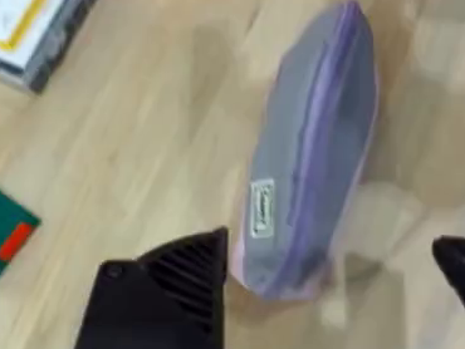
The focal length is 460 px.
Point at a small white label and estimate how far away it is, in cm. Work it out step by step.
Location: (262, 210)
Endpoints: (262, 180), (262, 237)
Apparent span = 237 - 180 = 57 px
Real span ≈ 4.1 cm
Distance from the camera = focal length × real span / apparent span = 460 × 4.1 / 57 = 33.1 cm
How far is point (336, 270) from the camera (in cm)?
36.7
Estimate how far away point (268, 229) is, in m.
0.306
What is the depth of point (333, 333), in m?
0.358
